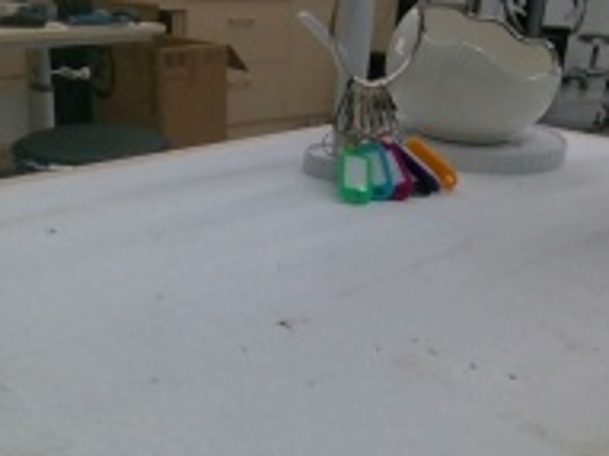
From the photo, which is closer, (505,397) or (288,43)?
(505,397)

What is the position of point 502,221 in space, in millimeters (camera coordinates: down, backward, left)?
(-4, -428, -117)

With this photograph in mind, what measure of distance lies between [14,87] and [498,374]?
2051mm

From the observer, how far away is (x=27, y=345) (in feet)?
0.833

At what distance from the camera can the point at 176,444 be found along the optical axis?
207 millimetres

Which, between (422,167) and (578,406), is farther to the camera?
(422,167)

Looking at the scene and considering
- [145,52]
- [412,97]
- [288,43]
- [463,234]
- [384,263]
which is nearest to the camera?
[384,263]

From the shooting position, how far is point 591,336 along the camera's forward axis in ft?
0.972

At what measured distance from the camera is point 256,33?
3059 mm

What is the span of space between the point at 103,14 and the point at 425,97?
56.67 inches

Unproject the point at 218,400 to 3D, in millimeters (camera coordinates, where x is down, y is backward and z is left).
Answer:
(58, -232, 30)

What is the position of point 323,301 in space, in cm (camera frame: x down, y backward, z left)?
(3.3, -31.0, -0.8)

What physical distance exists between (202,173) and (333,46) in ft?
0.411

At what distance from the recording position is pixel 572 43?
4.207 m

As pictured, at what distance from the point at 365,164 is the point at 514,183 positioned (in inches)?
4.77

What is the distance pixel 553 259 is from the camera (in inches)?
14.84

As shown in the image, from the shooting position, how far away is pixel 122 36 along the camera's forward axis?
5.515 ft

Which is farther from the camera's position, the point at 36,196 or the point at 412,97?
the point at 412,97

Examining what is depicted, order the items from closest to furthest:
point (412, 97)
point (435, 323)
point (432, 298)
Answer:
point (435, 323) → point (432, 298) → point (412, 97)

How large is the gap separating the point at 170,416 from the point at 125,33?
5.294 ft

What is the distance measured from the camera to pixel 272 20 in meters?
3.104

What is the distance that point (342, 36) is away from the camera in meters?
0.478

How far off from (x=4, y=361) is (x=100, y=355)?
3.4cm
